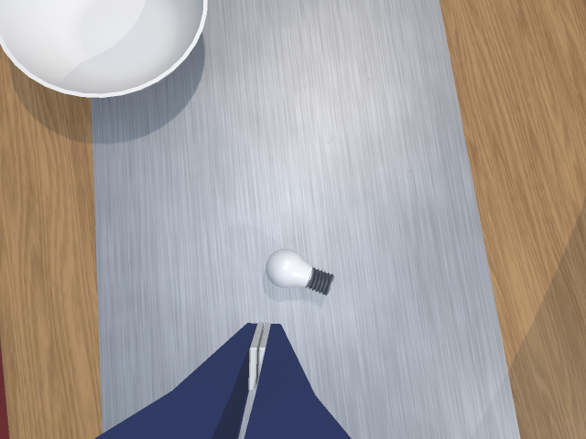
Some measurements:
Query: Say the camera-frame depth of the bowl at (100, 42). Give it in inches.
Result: around 11.3 in
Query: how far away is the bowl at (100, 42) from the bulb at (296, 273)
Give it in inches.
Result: around 9.6 in
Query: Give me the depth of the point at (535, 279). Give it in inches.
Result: around 11.3 in
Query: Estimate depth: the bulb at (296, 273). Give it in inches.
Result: around 9.8 in
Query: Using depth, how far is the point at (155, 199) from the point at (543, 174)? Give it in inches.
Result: around 12.7 in
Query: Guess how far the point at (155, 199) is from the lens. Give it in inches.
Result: around 10.9 in
